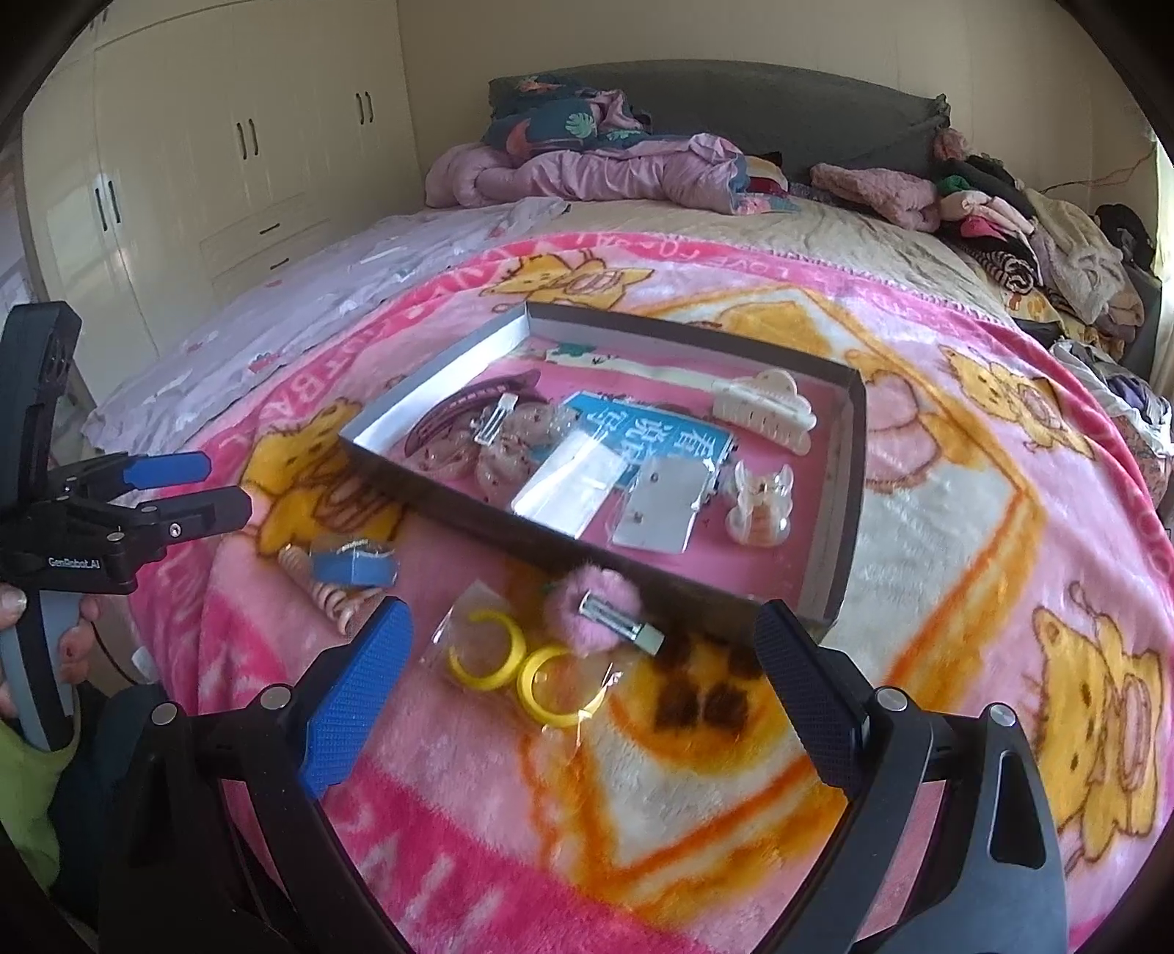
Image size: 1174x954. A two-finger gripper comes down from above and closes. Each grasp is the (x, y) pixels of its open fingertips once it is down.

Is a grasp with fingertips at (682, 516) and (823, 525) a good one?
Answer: Yes

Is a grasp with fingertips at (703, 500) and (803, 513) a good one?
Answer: Yes

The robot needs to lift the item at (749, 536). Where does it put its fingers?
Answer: [[705, 514], [801, 523]]

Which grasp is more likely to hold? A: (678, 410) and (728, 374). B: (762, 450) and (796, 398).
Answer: B

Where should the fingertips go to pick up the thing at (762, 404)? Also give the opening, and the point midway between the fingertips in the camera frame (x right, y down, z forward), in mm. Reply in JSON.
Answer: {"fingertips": [[769, 456], [812, 408]], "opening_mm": 70, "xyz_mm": [142, -35, 280]}

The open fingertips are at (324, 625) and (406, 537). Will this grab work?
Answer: Yes

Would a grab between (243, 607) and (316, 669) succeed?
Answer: No

